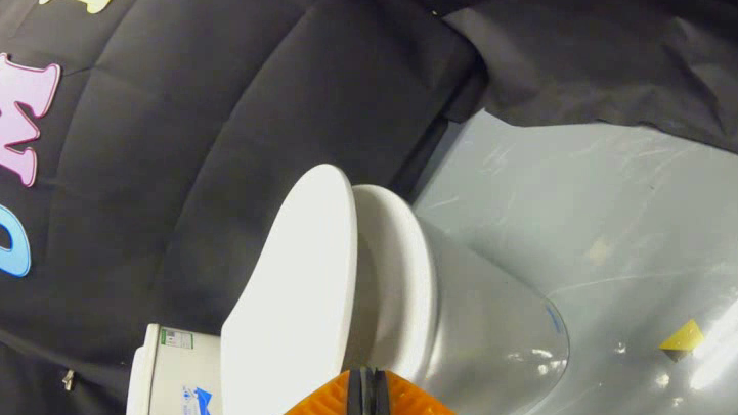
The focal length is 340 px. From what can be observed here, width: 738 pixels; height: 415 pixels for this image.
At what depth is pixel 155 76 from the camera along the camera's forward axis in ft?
1.783

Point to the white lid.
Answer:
(291, 296)

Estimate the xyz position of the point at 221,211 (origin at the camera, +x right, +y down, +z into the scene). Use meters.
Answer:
(-0.351, 0.004, 0.747)

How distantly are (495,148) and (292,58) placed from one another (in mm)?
533

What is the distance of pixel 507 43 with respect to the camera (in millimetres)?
649

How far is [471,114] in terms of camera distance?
917mm

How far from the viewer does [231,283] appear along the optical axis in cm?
86.6

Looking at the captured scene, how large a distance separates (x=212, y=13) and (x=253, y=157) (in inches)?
15.33

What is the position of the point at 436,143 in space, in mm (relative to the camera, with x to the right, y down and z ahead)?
(188, -209, 916)

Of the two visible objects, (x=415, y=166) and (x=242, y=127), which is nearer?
(x=242, y=127)

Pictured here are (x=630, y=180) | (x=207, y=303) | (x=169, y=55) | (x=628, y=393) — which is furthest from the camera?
(x=207, y=303)

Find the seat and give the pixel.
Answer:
(407, 280)

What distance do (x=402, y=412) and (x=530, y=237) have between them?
2.004ft

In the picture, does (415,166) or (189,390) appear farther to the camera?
(415,166)

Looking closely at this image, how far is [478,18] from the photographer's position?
2.071 ft

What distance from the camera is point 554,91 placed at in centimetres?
65.9

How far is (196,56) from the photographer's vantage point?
55.6cm

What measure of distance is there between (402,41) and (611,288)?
719 millimetres

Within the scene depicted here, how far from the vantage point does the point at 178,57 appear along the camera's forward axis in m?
0.542

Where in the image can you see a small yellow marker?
[684, 335]

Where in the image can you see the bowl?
(493, 338)

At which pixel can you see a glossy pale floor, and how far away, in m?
[625, 245], 0.446 m
